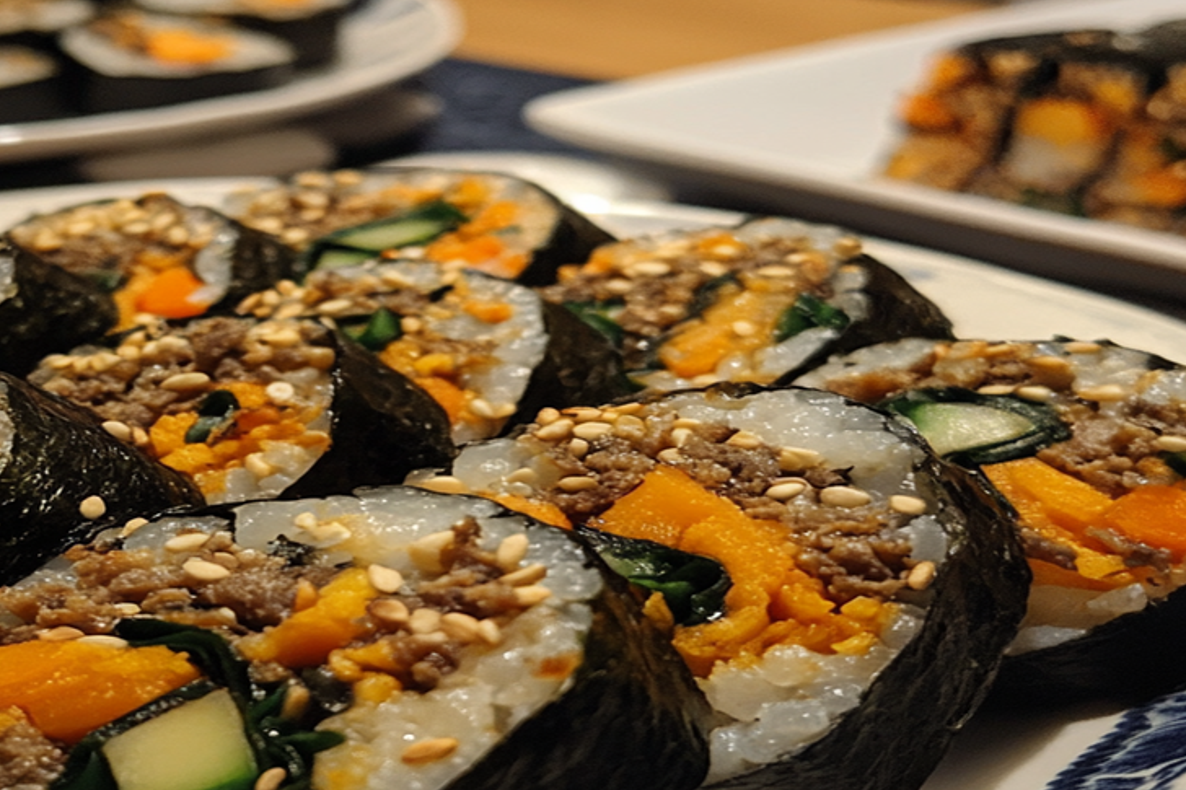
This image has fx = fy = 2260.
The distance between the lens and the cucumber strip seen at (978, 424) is 18.5 cm.
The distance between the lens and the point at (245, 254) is 22.7 cm.
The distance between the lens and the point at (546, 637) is 14.6 cm.
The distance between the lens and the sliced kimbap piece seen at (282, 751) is 14.5 cm.
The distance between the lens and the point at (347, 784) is 14.3 cm.
